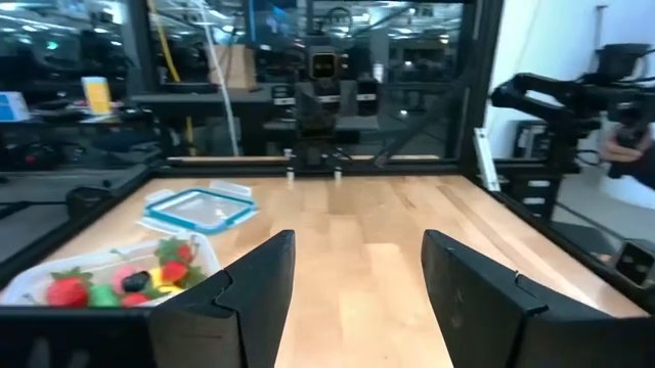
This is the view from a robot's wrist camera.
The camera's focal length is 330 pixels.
In the end effector's frame, the produce @ (123, 278)'s up/down displacement from the approach line is 14.0 centimetres down.
The left/right displacement of the produce @ (123, 278) relative to the tool tip is 21.5 centimetres left.
